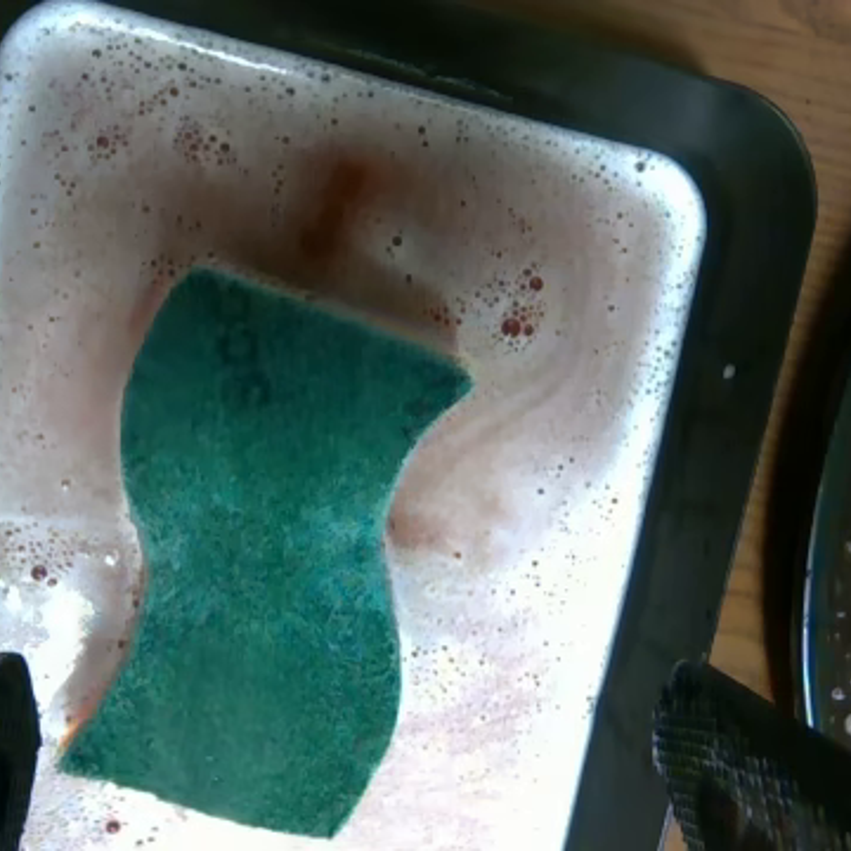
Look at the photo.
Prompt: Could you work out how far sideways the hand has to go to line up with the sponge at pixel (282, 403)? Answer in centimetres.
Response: Left by 1.4 centimetres

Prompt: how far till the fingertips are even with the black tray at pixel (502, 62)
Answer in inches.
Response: Around 5.0 inches

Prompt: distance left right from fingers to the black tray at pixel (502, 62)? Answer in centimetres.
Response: Right by 3.7 centimetres

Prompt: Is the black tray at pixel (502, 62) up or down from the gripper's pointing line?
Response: Up

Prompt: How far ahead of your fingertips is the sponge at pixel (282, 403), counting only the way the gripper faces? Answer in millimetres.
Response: Around 89 millimetres

